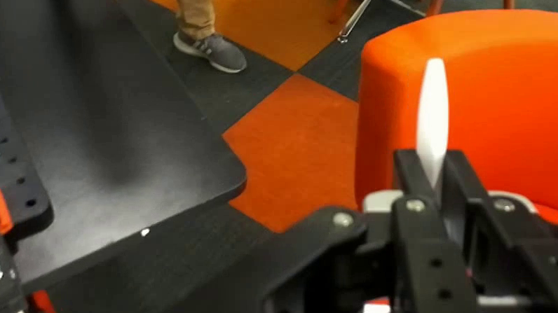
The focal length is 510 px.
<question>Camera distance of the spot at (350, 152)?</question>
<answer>about 169.8 cm</answer>
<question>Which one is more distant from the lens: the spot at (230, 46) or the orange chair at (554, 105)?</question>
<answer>the spot at (230, 46)</answer>
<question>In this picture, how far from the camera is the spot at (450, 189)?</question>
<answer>about 15.0 cm</answer>
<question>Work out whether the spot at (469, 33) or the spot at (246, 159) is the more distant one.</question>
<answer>the spot at (246, 159)</answer>
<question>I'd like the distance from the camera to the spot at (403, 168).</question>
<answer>about 15.1 cm</answer>
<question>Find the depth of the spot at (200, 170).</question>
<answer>about 47.6 cm</answer>
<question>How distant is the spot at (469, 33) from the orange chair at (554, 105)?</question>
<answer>about 21.8 cm</answer>
